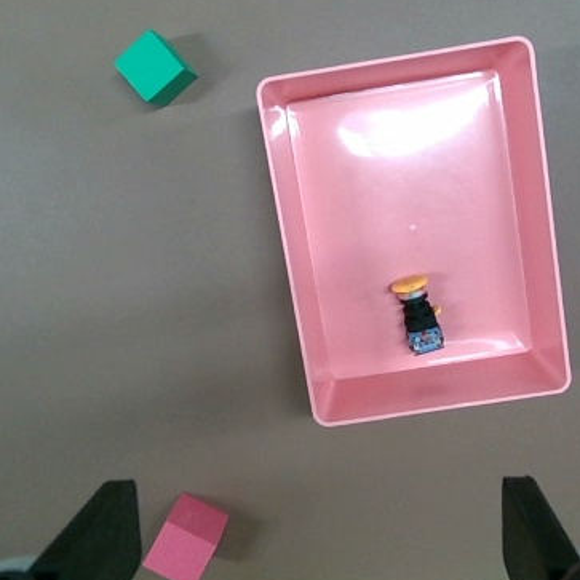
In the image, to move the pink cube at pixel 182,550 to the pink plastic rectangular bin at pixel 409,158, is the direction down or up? up
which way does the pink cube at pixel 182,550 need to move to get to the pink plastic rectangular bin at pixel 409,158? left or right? right
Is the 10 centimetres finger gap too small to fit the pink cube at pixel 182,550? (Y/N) N
